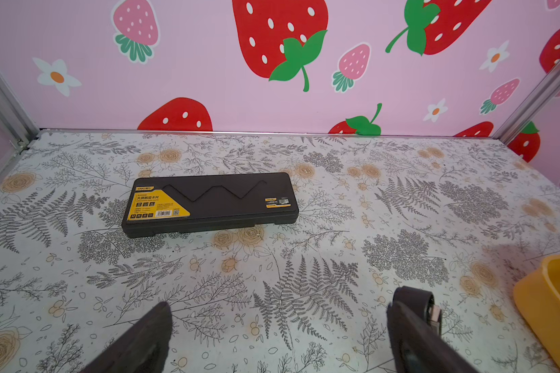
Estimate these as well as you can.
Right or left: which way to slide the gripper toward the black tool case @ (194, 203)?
left
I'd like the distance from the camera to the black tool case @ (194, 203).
approx. 34.0 cm
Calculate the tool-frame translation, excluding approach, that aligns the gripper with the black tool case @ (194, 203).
left: 12.6 cm / down: 8.8 cm
